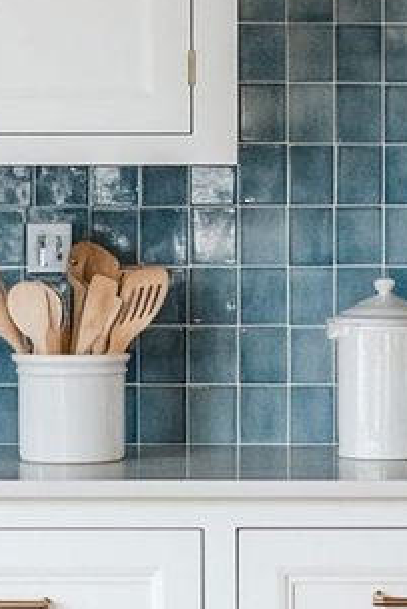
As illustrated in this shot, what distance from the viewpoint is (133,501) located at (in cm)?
293

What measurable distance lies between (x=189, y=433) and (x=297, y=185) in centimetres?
46

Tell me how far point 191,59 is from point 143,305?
1.29ft

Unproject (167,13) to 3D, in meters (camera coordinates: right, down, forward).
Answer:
(-0.06, -0.44, 3.06)

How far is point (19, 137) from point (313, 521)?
0.74 meters

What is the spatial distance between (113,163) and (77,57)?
17 cm

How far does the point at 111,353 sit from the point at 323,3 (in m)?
0.72

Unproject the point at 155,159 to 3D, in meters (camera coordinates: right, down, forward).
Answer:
(-0.07, -0.22, 3.09)

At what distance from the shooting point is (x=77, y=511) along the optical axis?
293cm

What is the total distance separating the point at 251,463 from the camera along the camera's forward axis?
313 centimetres

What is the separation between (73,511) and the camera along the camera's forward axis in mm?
2928

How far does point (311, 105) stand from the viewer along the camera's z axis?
3.41 metres

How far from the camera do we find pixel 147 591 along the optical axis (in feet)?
9.65

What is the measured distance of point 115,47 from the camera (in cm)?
307

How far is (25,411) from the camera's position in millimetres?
3169

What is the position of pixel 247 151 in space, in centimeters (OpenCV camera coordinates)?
(7, -26, 342)

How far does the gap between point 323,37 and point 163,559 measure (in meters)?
0.98

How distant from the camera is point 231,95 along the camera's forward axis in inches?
120
